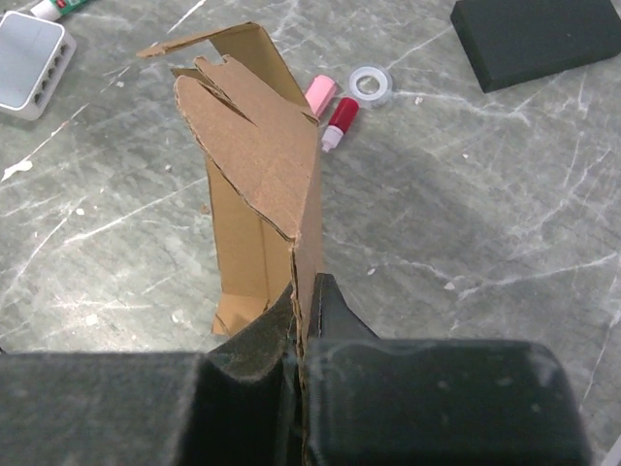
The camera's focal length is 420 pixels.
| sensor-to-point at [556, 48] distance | 416 millimeters |
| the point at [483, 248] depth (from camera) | 399 millimeters |
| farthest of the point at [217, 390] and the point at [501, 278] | the point at [501, 278] |
